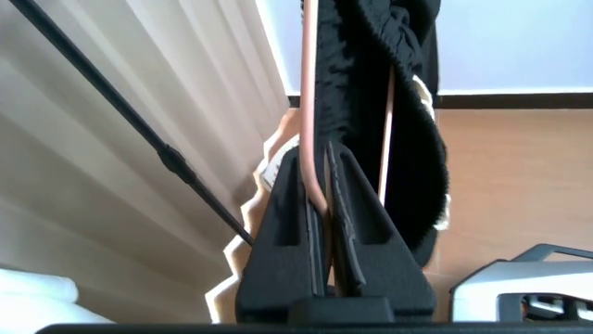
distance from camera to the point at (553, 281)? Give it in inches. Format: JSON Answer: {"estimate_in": 29.0}
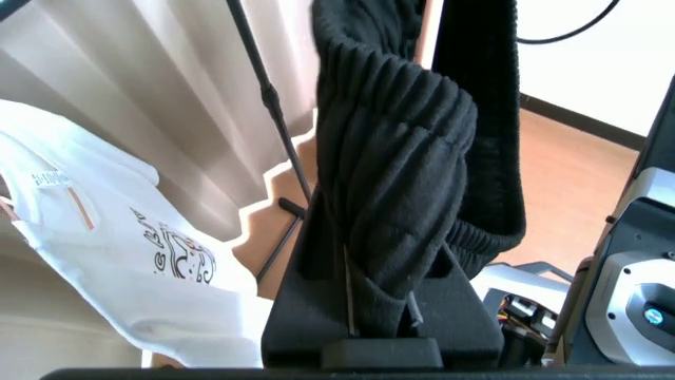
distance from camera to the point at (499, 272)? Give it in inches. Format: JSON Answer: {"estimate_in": 41.4}
